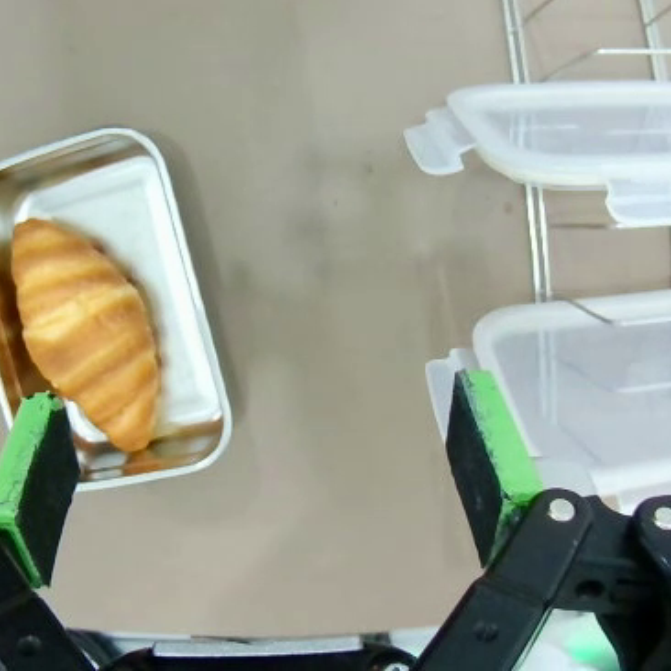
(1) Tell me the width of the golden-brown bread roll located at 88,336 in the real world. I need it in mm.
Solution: The golden-brown bread roll located at 88,336: about 71 mm.
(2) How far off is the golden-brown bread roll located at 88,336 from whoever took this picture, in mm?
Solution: Depth: 346 mm.
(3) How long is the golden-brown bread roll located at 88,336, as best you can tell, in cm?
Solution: 11.7 cm end to end.
